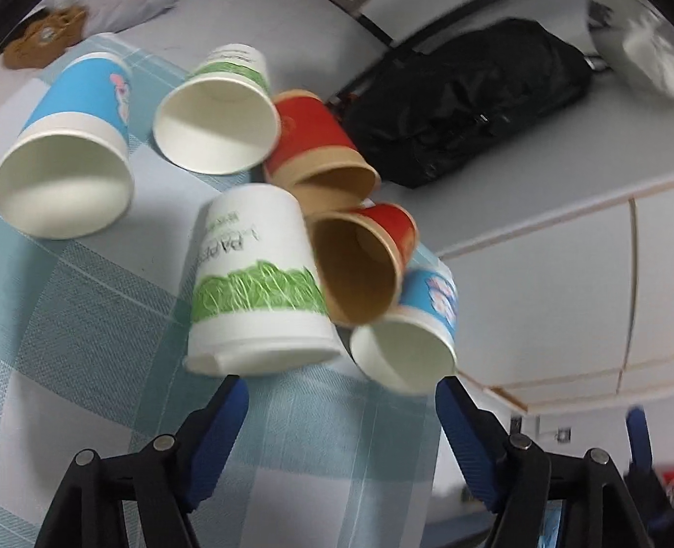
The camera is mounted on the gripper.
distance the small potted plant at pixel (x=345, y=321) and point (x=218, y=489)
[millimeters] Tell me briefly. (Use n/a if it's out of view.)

n/a

Give a pixel on a brown-lined red paper cup, and its distance along the optical axis in millimeters. (Use n/a if it's out of view.)

(x=366, y=261), 209 mm

From the camera, how far is point (x=174, y=112)? [millimeters] Tell me briefly.

It's about 143 mm away.

